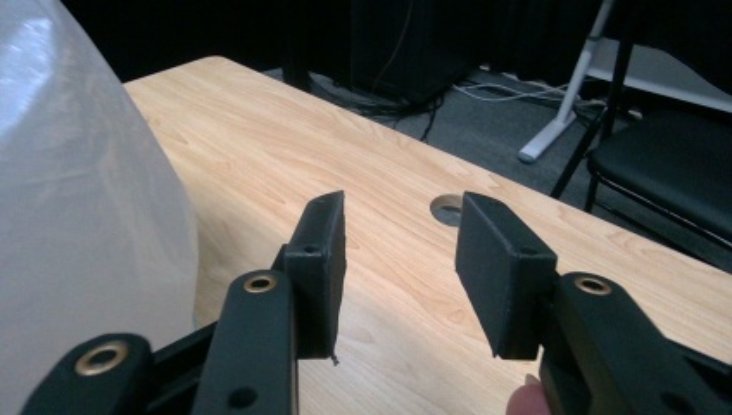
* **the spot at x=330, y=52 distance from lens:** 63.5 in
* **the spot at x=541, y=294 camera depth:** 2.9 in
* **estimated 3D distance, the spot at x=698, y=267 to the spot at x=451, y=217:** 8.6 in
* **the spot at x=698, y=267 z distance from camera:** 13.0 in
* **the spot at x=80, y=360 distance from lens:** 2.0 in
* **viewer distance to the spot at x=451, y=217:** 15.3 in
